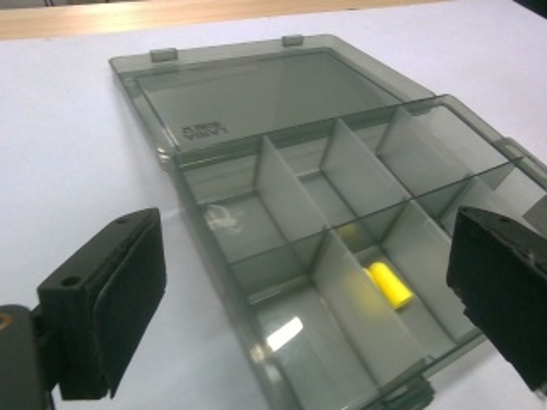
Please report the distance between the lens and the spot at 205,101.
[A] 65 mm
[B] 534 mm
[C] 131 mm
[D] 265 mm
[D]
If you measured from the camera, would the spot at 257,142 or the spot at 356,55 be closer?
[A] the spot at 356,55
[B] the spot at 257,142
[B]
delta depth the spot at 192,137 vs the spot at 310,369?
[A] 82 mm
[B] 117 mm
[A]
